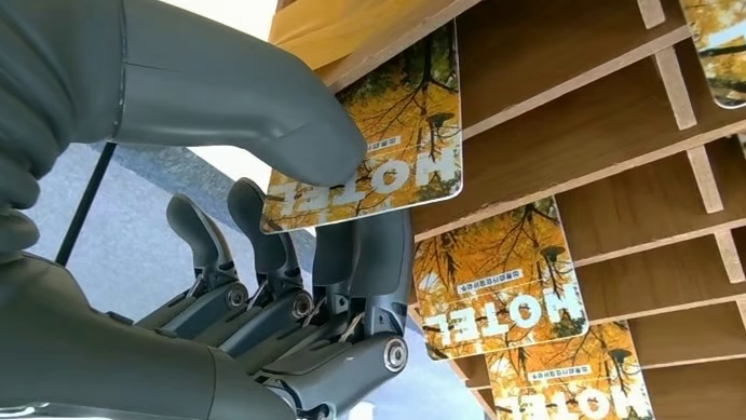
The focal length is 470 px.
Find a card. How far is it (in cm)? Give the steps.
Pixel: (496, 275)
Endpoints: (420, 306), (571, 264)
Size in the image = sqrt((571 - 420)**2 + (306 - 264)**2) = 157 px
Actual size ~ 5.1 cm
Distance = focal length * actual size / size in the image = 470 * 5.1 / 157 = 15.3 cm
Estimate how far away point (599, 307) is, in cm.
14.7
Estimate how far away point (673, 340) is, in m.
0.151
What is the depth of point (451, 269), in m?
0.159
